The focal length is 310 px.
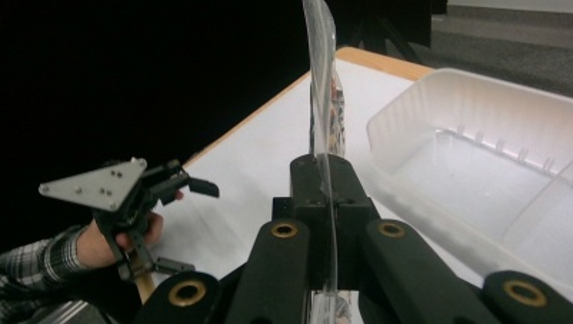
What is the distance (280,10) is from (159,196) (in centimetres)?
106.7

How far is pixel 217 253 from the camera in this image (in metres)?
0.42

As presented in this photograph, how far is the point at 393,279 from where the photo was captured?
0.183 ft

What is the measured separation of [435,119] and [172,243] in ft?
1.36

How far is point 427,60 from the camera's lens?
1.57 m

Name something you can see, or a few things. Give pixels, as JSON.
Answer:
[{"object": "bag", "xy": [320, 84]}, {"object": "clear plastic bin", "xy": [505, 154]}]

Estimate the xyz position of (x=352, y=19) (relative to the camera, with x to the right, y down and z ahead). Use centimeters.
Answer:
(32.4, -70.6, 152.4)

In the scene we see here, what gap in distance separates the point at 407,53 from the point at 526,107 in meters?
1.27

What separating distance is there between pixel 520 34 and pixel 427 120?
4.861 ft

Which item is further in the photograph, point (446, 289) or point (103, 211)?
point (103, 211)

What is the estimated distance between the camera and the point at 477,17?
164.1 cm

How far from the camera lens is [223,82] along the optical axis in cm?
118.2

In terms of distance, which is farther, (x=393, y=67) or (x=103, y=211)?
(x=393, y=67)

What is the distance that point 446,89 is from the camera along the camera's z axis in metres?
0.38

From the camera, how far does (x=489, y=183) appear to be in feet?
1.15

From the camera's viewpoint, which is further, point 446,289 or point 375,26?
point 375,26

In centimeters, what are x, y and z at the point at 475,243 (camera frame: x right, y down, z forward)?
(18.4, 7.9, 29.8)

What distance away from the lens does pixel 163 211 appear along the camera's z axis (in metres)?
0.51
